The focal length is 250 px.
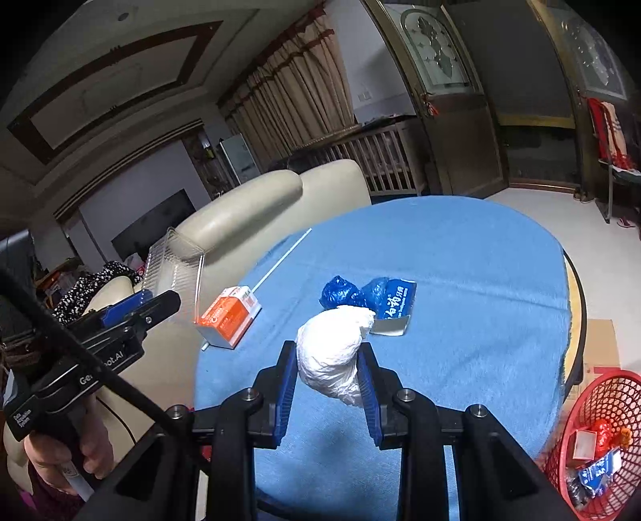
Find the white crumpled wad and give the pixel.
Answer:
(333, 353)

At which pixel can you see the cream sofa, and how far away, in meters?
(248, 217), 0.749 meters

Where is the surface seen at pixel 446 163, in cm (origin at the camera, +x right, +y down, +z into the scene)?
(94.2, -91.4, 157.6)

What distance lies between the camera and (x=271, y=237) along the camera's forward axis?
0.834 meters

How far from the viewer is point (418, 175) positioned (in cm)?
189.9

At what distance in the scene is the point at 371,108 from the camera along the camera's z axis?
2.243 meters

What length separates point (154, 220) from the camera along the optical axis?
335.5cm

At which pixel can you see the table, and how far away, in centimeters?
[481,257], 39.9 centimeters

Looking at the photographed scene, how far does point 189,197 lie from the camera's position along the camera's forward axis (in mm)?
3780

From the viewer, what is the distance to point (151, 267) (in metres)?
0.180

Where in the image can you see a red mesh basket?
[625, 393]

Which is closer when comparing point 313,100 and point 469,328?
point 469,328

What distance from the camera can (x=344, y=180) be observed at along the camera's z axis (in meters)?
0.987

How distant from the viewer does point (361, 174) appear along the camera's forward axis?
1.060 m

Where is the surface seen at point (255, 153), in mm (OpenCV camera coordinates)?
(-1253, -2358, 3965)

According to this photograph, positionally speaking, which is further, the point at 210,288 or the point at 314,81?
the point at 314,81

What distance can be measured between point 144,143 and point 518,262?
5.028m

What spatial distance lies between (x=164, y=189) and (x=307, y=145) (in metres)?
2.878

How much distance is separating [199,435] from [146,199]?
468.6 centimetres

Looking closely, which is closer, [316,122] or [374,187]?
[374,187]

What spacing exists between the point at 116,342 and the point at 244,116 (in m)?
4.636
